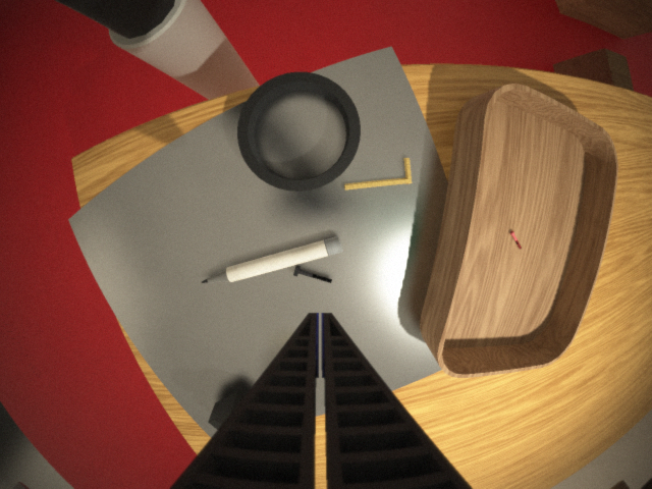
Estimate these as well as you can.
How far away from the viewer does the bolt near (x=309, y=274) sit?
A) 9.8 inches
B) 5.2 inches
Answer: A
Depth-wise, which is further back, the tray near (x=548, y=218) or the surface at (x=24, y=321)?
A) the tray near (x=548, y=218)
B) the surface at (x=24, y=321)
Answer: B
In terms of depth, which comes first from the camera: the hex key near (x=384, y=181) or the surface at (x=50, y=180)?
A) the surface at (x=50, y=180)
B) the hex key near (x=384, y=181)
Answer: B
